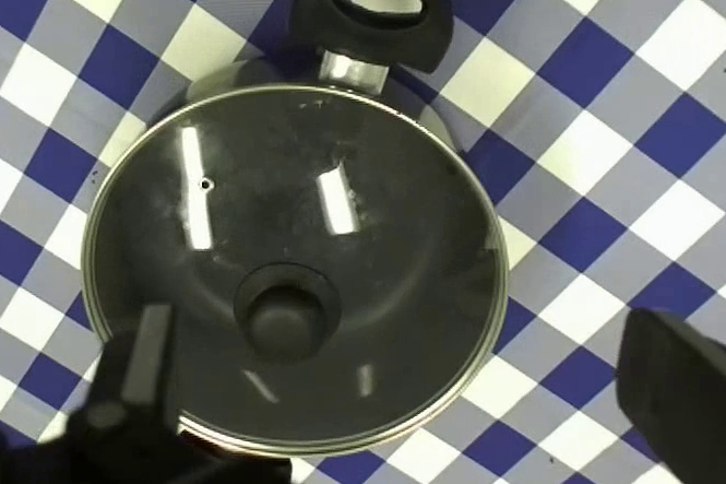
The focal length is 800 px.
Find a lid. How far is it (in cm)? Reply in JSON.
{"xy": [399, 266], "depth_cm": 47.3}
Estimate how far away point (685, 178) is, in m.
0.52
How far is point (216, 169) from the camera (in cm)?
44.8
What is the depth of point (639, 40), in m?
0.49
